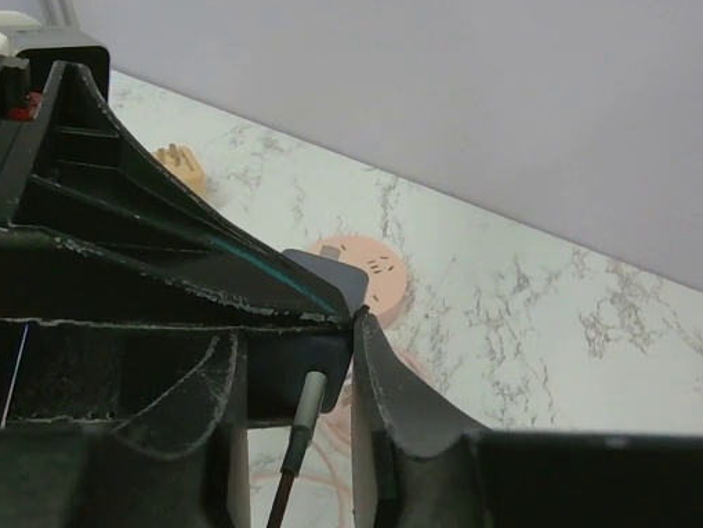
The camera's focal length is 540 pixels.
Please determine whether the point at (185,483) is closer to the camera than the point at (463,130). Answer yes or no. yes
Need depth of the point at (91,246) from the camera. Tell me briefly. 102 millimetres from the camera.
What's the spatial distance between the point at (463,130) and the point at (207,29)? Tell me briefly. Around 330 millimetres, point to point.
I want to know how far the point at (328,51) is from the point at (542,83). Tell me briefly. Roughly 225 millimetres in a straight line.
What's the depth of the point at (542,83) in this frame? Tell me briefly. Roughly 505 millimetres.
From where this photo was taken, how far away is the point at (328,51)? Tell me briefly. 583 millimetres from the camera.
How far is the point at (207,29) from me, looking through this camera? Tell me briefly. Around 635 millimetres.
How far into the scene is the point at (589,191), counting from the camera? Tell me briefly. Approximately 557 millimetres.
